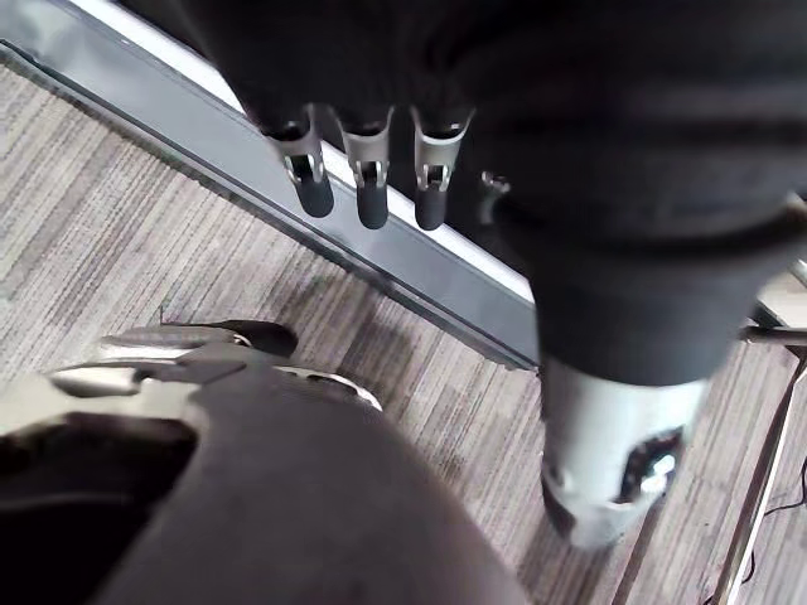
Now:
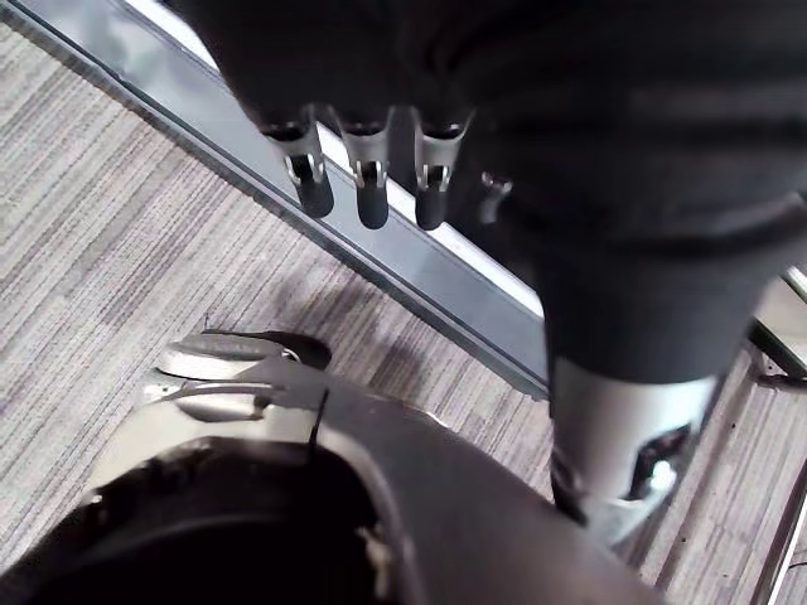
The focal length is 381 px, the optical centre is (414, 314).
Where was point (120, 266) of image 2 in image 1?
[64, 263]
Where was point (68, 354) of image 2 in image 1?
[19, 359]
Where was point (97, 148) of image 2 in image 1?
[27, 140]
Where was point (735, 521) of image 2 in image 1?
[714, 471]
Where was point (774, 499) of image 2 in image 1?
[751, 448]
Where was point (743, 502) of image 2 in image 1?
[720, 452]
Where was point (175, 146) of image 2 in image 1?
[110, 132]
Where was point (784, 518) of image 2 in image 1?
[759, 464]
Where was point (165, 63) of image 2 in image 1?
[83, 41]
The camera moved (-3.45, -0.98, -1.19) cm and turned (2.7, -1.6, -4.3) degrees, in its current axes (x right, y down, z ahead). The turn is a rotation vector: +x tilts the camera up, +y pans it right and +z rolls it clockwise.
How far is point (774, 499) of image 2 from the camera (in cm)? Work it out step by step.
In image 1: (751, 448)
Lens distortion: small
Without the rotation = (751, 448) rotated by (-2.7, 1.6, 4.3) degrees = (765, 499)
Shift in x = 765 - 774 = -9 px, too small to triangulate
Depth ≈ 76.0 cm
